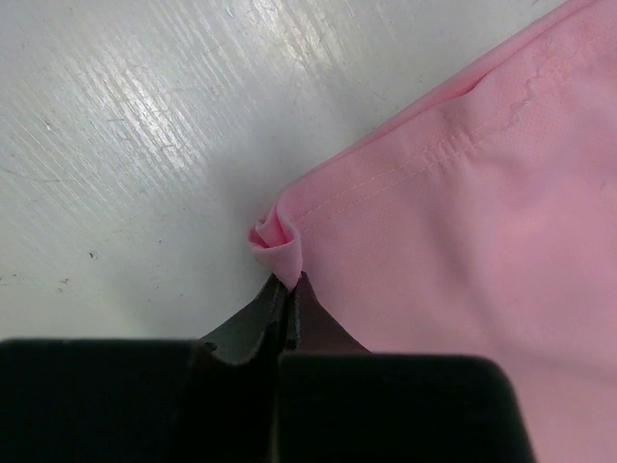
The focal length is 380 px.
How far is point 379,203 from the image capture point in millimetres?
147

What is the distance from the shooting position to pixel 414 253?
0.507 ft

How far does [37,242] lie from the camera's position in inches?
5.36

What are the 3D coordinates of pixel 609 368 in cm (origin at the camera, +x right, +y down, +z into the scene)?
(15.3, 6.8, 18.9)

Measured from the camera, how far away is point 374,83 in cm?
13.2

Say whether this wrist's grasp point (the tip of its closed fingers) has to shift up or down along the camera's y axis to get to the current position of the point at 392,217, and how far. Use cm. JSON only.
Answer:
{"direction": "up", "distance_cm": 2.4}

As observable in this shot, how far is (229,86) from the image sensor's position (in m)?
0.127

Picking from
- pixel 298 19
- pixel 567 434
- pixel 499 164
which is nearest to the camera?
pixel 298 19

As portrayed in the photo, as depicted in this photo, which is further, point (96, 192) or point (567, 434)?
point (567, 434)

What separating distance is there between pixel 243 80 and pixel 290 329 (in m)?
0.084

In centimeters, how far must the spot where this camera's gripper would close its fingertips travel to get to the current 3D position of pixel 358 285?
2.8

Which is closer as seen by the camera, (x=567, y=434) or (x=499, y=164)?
(x=499, y=164)

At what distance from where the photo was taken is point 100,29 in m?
0.117

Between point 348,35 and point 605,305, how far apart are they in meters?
0.170

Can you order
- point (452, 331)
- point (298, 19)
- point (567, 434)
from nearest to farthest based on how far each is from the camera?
point (298, 19) < point (452, 331) < point (567, 434)

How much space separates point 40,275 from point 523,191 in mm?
190

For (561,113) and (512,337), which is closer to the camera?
(561,113)

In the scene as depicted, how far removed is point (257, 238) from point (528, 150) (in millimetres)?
109

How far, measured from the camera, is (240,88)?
12.8cm

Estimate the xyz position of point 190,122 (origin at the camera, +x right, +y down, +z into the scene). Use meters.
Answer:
(-0.040, -0.038, 0.129)

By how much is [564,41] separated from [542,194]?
0.184 feet

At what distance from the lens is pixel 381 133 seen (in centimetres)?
13.8

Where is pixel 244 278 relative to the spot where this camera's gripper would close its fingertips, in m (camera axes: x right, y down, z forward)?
(-0.019, 0.000, 0.001)

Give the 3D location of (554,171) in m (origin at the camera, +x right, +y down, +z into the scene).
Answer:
(0.099, -0.025, 0.149)

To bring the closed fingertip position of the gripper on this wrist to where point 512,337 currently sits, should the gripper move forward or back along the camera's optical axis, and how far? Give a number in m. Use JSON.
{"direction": "forward", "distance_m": 0.026}

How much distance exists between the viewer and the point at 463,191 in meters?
0.146

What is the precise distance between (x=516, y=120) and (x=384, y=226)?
0.062 meters
